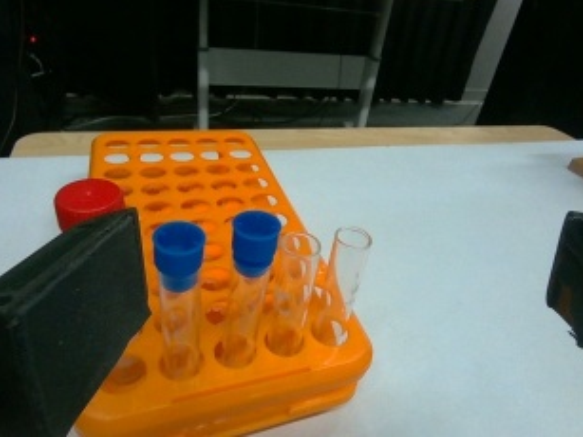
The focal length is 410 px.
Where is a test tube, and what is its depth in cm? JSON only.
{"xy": [181, 238], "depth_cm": 13.3}
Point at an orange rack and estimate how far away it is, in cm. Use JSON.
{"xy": [194, 175], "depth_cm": 29.2}
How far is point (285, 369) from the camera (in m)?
0.175
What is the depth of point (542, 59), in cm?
133.8
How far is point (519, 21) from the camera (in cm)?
140.6
